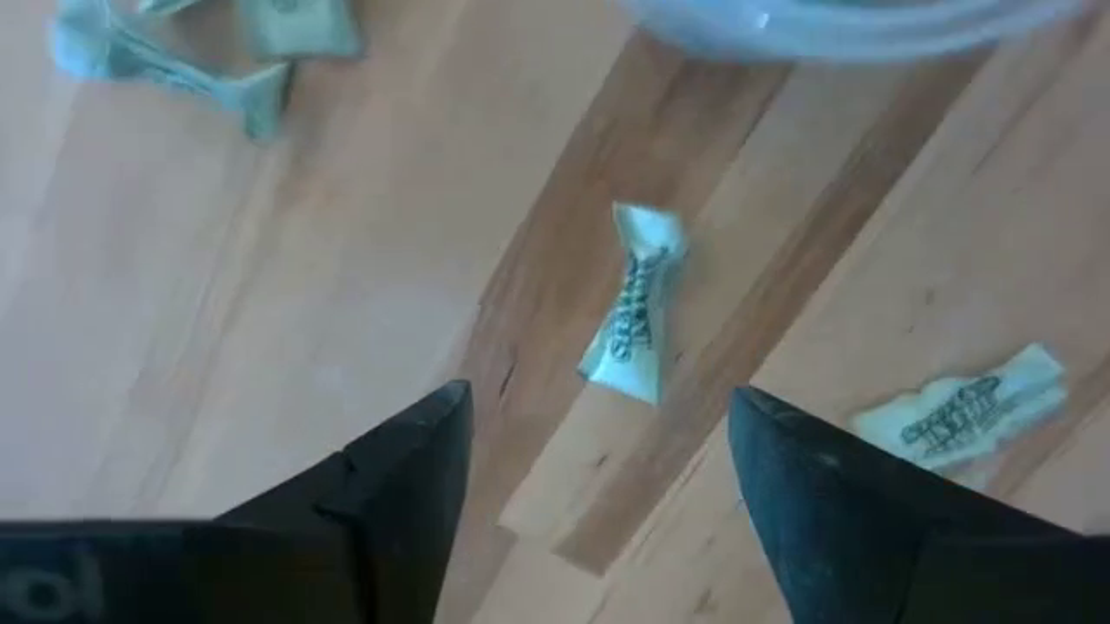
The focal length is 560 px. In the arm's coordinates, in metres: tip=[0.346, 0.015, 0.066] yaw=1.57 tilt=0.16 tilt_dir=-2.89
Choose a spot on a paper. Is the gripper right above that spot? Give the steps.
Paper: pixel (621, 361)
Where the gripper would land: (600, 336)
Gap right in the image ≈ 0.007 m
Gap up in the image ≈ -0.007 m
Image right, in the arm's axes = (cos(yaw), sin(yaw)) = (cos(1.57), sin(1.57)) = (0.001, 1.000)
Image up, in the arm's axes = (-sin(yaw), cos(yaw)) = (-1.000, 0.001)
Move = gap right · image right + gap up · image up = 0.007 · (0.001, 1.000) + (-0.007) · (-1.000, 0.001) = (0.007, 0.007) m
Goal = tip + move = (0.346, 0.015) + (0.007, 0.007) = (0.353, 0.022) m
Distance to move = √(0.007² + 0.007²) = 0.010 m
Lined up (within 0.02 m)? 0.010 < 0.02, so yes
